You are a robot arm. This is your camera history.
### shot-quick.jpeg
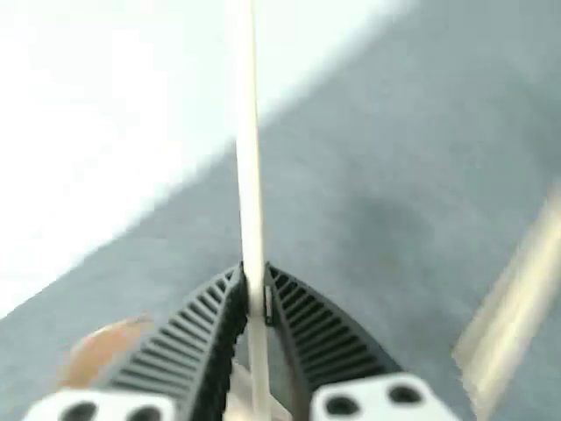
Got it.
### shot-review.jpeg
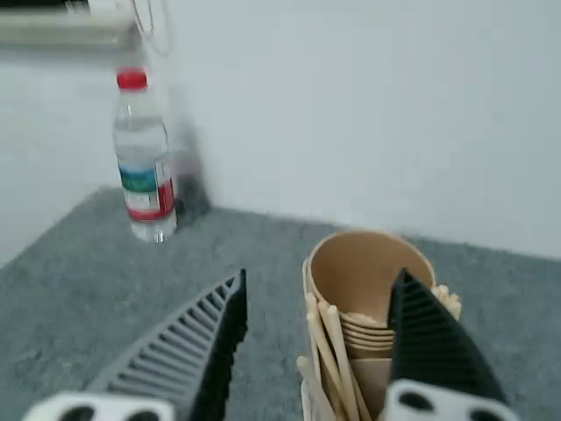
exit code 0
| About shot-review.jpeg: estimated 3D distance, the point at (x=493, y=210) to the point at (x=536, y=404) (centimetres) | 22.6 |
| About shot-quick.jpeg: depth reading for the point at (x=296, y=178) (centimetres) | 38.5 |
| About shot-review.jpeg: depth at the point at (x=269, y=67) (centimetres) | 44.3 |
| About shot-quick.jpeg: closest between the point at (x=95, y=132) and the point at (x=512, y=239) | point at (x=512, y=239) |
